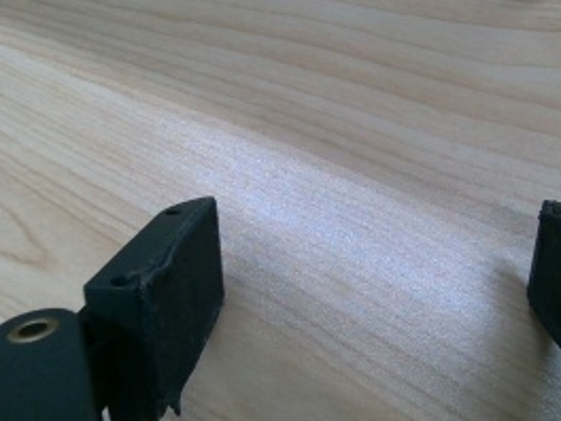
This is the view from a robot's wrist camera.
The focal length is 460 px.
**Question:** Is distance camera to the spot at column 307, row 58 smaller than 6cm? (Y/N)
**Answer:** N

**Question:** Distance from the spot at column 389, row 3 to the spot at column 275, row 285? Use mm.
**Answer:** 102mm

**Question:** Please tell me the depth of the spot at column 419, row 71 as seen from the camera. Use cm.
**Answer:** 13.3cm

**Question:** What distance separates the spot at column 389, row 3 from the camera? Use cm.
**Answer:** 14.8cm

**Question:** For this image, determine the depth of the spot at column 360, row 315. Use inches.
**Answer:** 4.0in

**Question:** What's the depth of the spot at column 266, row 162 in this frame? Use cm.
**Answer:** 12.3cm

